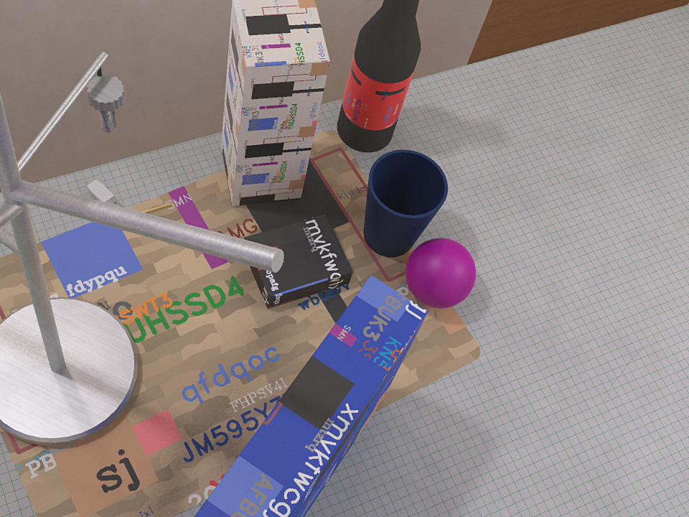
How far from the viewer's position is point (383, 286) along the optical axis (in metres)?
0.754

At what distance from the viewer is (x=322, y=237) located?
957mm

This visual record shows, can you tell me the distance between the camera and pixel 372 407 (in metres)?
0.819

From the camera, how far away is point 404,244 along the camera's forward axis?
0.959 metres

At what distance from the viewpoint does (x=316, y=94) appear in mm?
852

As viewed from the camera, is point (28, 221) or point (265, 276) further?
point (265, 276)

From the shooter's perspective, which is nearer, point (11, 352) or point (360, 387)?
point (360, 387)

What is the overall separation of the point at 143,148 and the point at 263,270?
0.770 meters

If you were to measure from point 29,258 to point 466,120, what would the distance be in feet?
1.798

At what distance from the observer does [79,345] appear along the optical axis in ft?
2.889

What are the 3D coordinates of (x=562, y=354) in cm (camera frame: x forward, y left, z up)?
(96.5, -21.0, -9.2)

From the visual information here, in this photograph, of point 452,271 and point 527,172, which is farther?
point 527,172

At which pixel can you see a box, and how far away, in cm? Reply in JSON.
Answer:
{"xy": [303, 261], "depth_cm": 94.2}

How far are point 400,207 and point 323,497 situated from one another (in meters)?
0.299

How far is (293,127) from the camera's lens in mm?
889

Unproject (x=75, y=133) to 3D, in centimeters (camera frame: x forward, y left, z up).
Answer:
(152.3, 41.0, 18.9)

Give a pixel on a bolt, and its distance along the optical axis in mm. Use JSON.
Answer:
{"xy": [106, 98], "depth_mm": 655}

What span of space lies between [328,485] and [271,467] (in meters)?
0.205

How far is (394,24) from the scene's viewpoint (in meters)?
0.892
